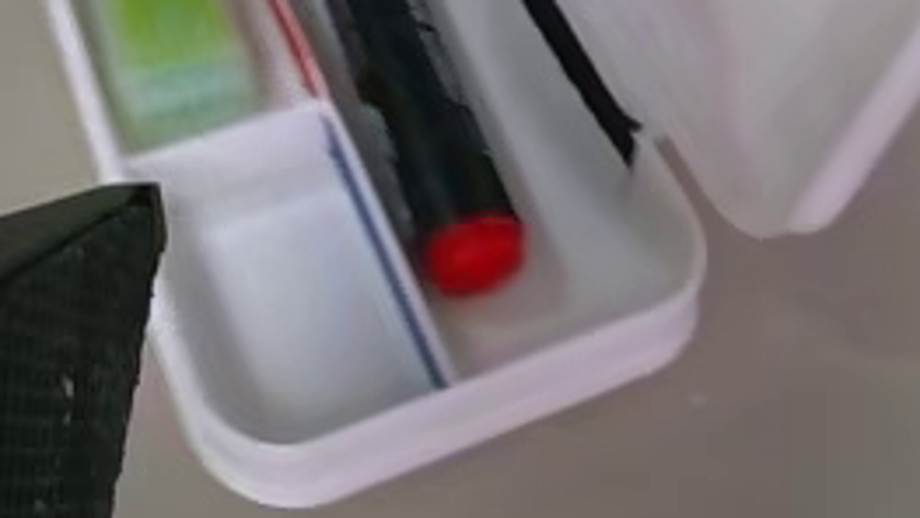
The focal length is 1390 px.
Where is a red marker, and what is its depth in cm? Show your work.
Location: (386, 26)
Edge pixels: (349, 52), (431, 22)
Apparent size = √((431 - 349)² + (52 - 22)²) = 87 px
Actual size ≈ 1.5 cm
Distance = focal length × actual size / apparent size = 1390 × 1.5 / 87 = 24.0 cm
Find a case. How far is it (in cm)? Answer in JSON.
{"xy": [466, 362], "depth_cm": 22.3}
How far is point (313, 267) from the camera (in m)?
0.233
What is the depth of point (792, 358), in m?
0.223
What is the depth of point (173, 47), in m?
0.242
